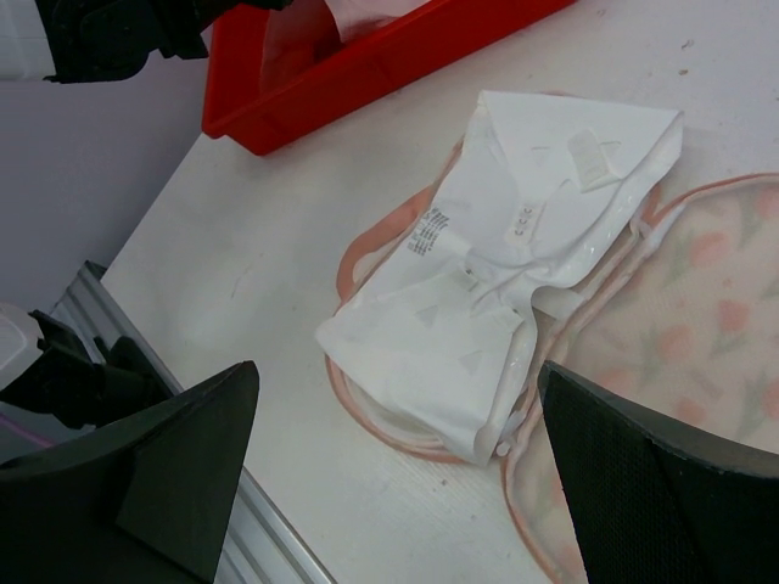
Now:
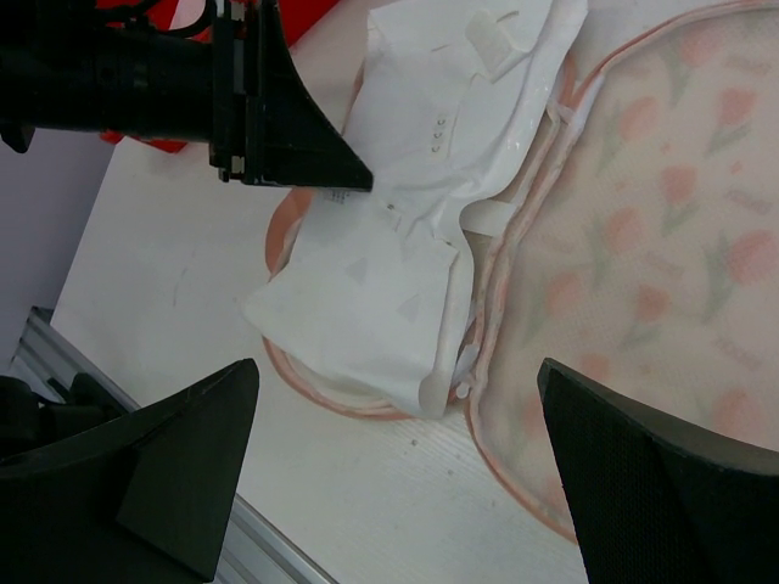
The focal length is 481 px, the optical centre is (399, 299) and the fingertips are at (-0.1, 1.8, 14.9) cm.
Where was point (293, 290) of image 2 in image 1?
[365, 322]
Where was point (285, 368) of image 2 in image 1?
[342, 390]
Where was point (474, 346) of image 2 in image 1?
[521, 412]
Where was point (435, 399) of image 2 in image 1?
[483, 450]
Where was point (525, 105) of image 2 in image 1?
[607, 219]
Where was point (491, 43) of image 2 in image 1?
[589, 159]
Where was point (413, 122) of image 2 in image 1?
[501, 202]
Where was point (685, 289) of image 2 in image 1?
[721, 410]
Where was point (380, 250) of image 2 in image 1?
[452, 303]
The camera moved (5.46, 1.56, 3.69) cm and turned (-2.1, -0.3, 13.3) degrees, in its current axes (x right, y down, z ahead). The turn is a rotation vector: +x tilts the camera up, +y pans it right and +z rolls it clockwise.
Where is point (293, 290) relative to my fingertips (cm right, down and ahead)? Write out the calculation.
Match in image 1: (365, 322)
Lens distortion: small
With the camera's turn undone = (365, 322) rotated by (2.1, 0.3, -13.3) degrees = (372, 311)
Shift in x = 372 - 293 = 79 px
Pixels from centre = 372 - 399 = -27 px
Depth = (focal length * move right - pixels from centre * move ahead) / shift = (481 * 5.46 - (-27) * 3.69) / 79 = (2626.26 - (-99.63)) / 79 = 2725.89 / 79 = 34.5 cm
Right of the camera = (x - centre x) * depth / focal length = (293 - 399) * 34.5 / 481 = -7.6 cm
Down from the camera = (y - centre y) * depth / focal length = (290 - 299) * 34.5 / 481 = -0.6 cm
From the fingertips = (right, down, depth) - fingertips = (-7.6, -0.6, 34.5) - (-0.1, 1.8, 14.9) = (-7.5, -2.4, 19.6) cm
Between the fingers? no
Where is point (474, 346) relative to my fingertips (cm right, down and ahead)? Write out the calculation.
Match in image 1: (521, 412)
Lens distortion: small
With the camera's turn undone = (521, 412) rotated by (2.1, 0.3, -13.3) degrees = (543, 363)
Shift in x = 543 - 474 = 69 px
Pixels from centre = 543 - 399 = 144 px
Depth = (focal length * move right - pixels from centre * move ahead) / shift = (481 * 5.46 - 144 * 3.69) / 69 = (2626.26 - 531.36) / 69 = 2094.9 / 69 = 30.4 cm
Right of the camera = (x - centre x) * depth / focal length = (474 - 399) * 30.4 / 481 = 4.7 cm
Down from the camera = (y - centre y) * depth / focal length = (346 - 299) * 30.4 / 481 = 3.0 cm
From the fingertips = (right, down, depth) - fingertips = (4.7, 3.0, 30.4) - (-0.1, 1.8, 14.9) = (4.8, 1.2, 15.5) cm
Between the fingers? no
